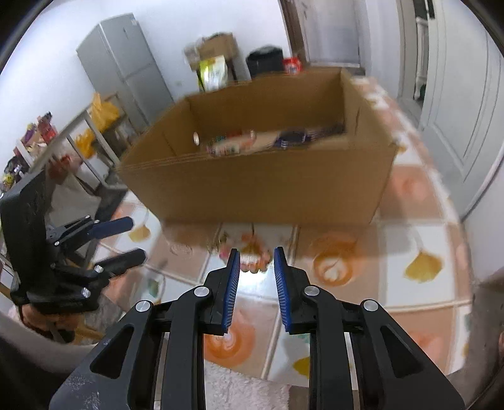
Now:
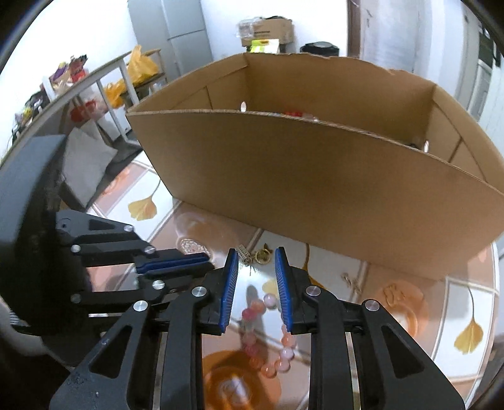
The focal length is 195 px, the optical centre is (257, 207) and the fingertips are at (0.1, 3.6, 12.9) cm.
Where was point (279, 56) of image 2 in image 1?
[213, 93]
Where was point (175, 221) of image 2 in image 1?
[164, 235]
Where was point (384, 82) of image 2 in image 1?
[300, 87]
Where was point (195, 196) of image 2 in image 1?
[175, 215]
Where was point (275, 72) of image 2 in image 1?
[213, 105]
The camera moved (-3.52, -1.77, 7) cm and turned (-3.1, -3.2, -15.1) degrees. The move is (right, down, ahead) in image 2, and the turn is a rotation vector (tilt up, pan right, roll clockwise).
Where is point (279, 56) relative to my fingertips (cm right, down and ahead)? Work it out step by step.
Same point in image 1: (213, 93)
Lens distortion: too large to triangulate
Depth ~ 20.5 cm
Right of the camera ~ 3.1 cm
Down from the camera ~ -20.7 cm
From the fingertips = (right, down, depth) - fingertips = (3.1, -20.7, 20.5) - (0.1, 3.6, 12.9) = (3.0, -24.3, 7.6) cm
Between the fingers? no
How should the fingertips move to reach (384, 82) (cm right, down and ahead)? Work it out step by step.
Same point in image 1: (300, 87)
Lens distortion: too large to triangulate
Depth ~ 16.7 cm
Right of the camera ~ 16.2 cm
Down from the camera ~ -15.9 cm
From the fingertips = (right, down, depth) - fingertips = (16.2, -15.9, 16.7) - (0.1, 3.6, 12.9) = (16.1, -19.5, 3.8) cm
Between the fingers? no
